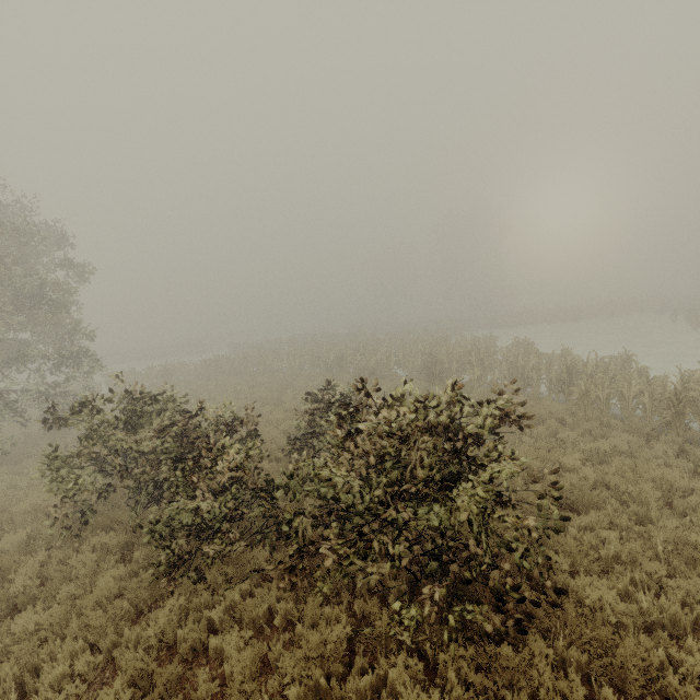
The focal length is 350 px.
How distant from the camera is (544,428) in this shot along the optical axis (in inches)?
435

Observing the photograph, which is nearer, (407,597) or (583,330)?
(407,597)

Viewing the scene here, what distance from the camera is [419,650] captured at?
196 inches

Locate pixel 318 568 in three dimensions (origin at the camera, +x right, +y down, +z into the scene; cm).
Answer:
(-58, 405, 650)

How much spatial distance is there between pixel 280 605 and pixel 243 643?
79 centimetres

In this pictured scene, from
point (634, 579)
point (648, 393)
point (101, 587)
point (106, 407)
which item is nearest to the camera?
point (634, 579)

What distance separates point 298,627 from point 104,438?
5.78 meters

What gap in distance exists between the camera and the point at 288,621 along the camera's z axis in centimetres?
567

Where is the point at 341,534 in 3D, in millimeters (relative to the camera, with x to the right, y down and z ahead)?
(-148, 3328, 6320)

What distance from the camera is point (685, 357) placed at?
21.2 m

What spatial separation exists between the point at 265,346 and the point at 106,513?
3284cm

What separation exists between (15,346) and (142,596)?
1614 centimetres

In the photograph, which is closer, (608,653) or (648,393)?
(608,653)

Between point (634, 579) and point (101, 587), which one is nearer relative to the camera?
point (634, 579)

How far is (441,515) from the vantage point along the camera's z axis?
507 cm

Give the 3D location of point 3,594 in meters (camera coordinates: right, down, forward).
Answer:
(-6.80, 4.80, 6.88)

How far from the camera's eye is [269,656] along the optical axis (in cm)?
486

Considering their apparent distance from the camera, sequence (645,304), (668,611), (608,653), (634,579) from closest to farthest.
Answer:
(608,653)
(668,611)
(634,579)
(645,304)

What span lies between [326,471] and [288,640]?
2698 millimetres

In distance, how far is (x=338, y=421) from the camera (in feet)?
20.0

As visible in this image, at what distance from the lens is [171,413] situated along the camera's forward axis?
27.1 ft
